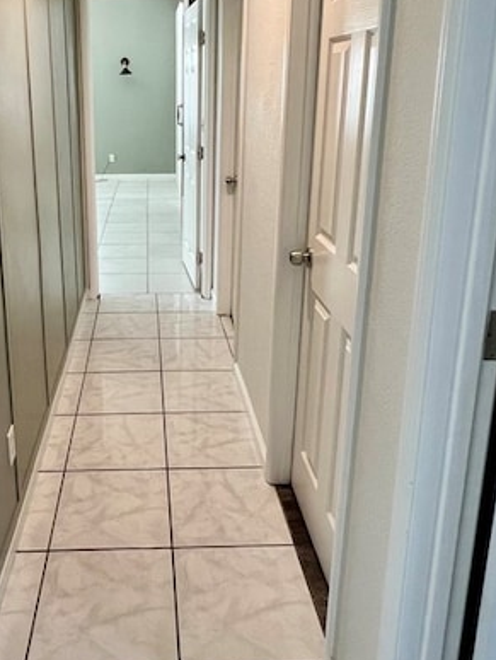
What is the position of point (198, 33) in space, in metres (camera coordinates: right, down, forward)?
(-0.35, -2.08, 3.59)

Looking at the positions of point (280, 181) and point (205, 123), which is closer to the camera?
point (280, 181)

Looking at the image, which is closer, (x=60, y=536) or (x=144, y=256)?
(x=60, y=536)

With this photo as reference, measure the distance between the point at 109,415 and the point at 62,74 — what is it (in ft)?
6.02

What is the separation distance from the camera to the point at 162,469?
243 cm

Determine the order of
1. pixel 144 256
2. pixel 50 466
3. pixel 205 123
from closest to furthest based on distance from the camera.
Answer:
pixel 50 466
pixel 205 123
pixel 144 256

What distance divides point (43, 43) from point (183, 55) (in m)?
2.35

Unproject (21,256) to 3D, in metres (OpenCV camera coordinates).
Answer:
(-0.85, -0.28, 1.98)

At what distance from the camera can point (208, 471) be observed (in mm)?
2447

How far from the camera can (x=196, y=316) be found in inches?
153

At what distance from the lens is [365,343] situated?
53.0 inches

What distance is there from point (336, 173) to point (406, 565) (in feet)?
3.32

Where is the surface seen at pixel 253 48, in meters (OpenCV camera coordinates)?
(0.02, -1.22, 2.26)

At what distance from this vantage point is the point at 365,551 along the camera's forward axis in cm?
142

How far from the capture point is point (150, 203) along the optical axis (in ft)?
23.0

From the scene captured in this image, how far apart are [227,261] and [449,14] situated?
9.53ft

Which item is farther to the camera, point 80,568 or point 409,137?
point 80,568

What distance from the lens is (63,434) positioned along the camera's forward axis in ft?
8.53

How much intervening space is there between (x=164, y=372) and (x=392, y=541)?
2.08 metres

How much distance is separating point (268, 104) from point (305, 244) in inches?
23.0

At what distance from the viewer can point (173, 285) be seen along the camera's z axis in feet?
14.4

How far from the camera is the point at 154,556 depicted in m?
2.04

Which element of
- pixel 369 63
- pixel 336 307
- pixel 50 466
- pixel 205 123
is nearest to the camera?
pixel 369 63
